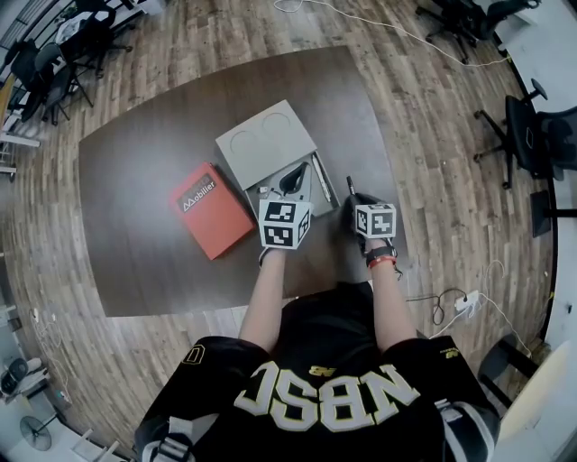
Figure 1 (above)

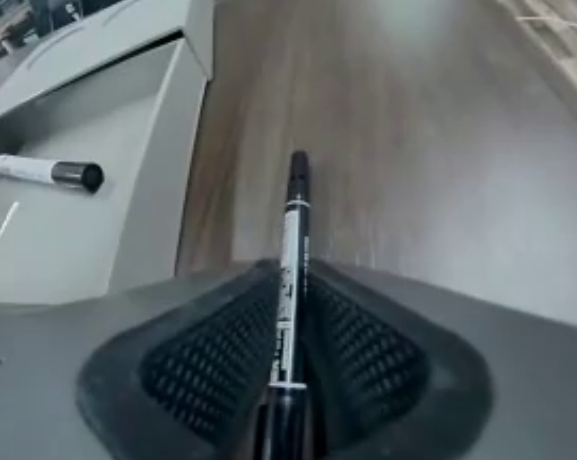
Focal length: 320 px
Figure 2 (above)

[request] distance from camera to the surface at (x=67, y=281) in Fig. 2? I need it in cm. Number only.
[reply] 15.9
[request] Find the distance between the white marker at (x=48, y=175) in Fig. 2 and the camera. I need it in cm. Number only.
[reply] 18.9
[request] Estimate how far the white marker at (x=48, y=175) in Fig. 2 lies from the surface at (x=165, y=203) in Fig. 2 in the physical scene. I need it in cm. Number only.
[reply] 11.1
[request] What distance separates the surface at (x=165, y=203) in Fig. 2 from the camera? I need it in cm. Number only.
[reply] 14.9
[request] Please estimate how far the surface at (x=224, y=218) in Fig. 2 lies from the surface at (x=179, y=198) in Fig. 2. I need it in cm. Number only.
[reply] 2.7
